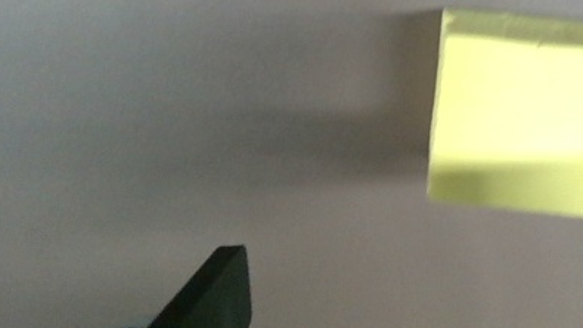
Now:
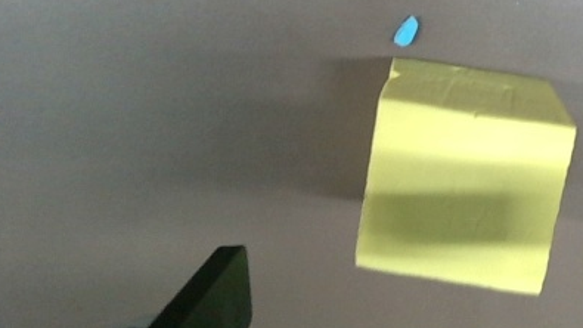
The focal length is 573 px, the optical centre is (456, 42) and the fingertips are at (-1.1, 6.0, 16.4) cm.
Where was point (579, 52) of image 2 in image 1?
out of view
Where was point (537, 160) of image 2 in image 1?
out of view
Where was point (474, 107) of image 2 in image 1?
[536, 38]
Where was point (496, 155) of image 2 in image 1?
[561, 82]
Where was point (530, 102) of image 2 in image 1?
out of view
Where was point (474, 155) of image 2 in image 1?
[539, 83]
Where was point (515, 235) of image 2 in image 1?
out of view
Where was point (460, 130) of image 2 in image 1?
[525, 59]
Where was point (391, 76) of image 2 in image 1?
[445, 22]
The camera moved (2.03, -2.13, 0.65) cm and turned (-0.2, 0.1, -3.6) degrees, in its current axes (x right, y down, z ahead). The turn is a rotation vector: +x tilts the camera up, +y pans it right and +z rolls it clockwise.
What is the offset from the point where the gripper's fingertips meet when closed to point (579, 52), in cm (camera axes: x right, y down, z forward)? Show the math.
In image 1: out of view, so can't triangulate
Depth ≈ 23.3 cm
Right of the camera = (x − centre x) × depth / focal length = (579 − 456) × 23.3 / 573 = 5.0 cm
Down from the camera = (y − centre y) × depth / focal length = (52 − 42) × 23.3 / 573 = 0.4 cm
From the fingertips = (right, down, depth) − fingertips = (5.0, 0.4, 23.3) − (-1.1, 6.0, 16.4) = (6.1, -5.6, 6.9) cm
Would the fingertips close on that exact spot? no
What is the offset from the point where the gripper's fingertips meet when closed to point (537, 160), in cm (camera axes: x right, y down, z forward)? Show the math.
In image 1: out of view, so can't triangulate
Depth ≈ 18.2 cm
Right of the camera = (x − centre x) × depth / focal length = (537 − 456) × 18.2 / 573 = 2.6 cm
Down from the camera = (y − centre y) × depth / focal length = (160 − 42) × 18.2 / 573 = 3.7 cm
From the fingertips = (right, down, depth) − fingertips = (2.6, 3.7, 18.2) − (-1.1, 6.0, 16.4) = (3.7, -2.3, 1.8) cm
Would the fingertips close on that exact spot? no
